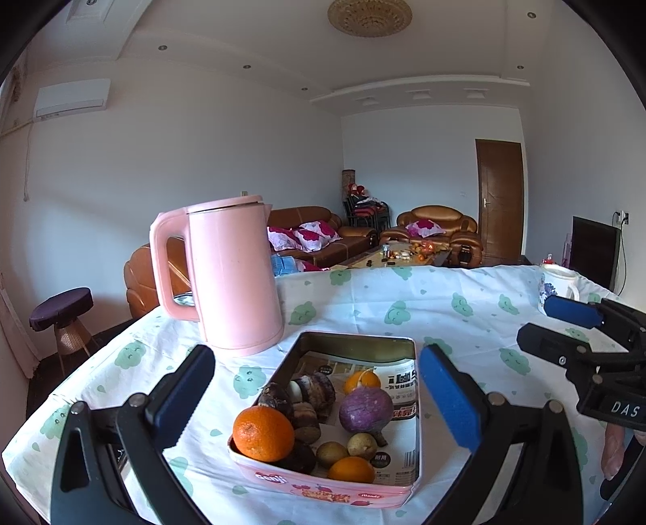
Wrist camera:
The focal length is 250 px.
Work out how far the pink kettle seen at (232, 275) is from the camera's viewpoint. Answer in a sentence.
The camera depth at the pink kettle seen at (232, 275) is 0.32 metres.
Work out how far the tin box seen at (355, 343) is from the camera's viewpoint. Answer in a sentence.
The camera depth at the tin box seen at (355, 343) is 0.31 metres.
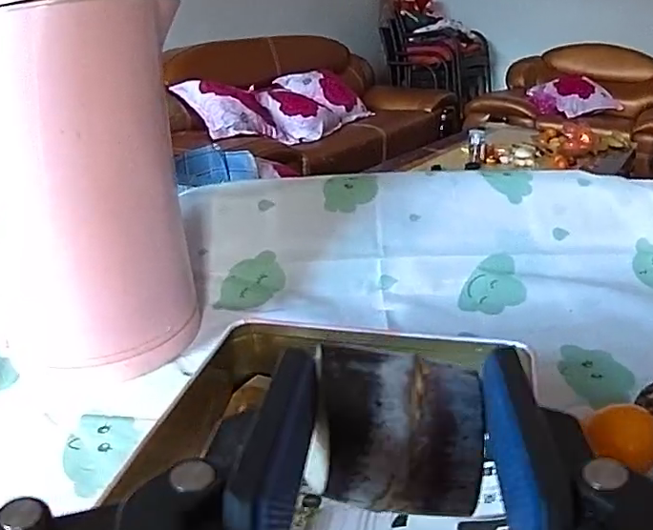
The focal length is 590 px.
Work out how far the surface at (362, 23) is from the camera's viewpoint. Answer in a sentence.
The camera depth at the surface at (362, 23) is 4.26 metres.
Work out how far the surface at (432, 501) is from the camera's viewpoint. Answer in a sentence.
The camera depth at the surface at (432, 501) is 0.11 metres.
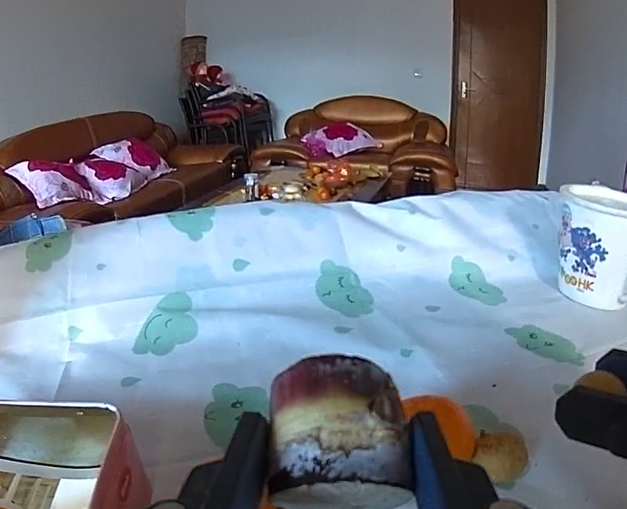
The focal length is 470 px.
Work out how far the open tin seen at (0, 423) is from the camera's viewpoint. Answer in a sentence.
The camera depth at the open tin seen at (0, 423) is 0.19 metres.
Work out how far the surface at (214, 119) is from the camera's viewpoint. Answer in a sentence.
The camera depth at the surface at (214, 119) is 3.95 metres.
